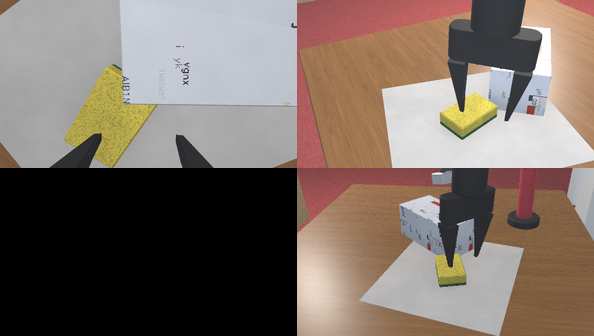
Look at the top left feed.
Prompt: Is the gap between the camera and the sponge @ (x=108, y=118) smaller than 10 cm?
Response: no

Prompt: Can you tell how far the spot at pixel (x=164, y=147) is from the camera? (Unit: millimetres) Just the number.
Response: 194

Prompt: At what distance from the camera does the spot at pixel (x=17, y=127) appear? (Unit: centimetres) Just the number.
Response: 20.0

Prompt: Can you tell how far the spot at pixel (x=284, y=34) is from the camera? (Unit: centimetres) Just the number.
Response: 8.0

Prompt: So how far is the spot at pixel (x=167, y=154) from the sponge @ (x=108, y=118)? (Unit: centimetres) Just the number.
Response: 8.1

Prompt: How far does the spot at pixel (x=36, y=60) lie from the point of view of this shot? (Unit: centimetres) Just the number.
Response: 18.0

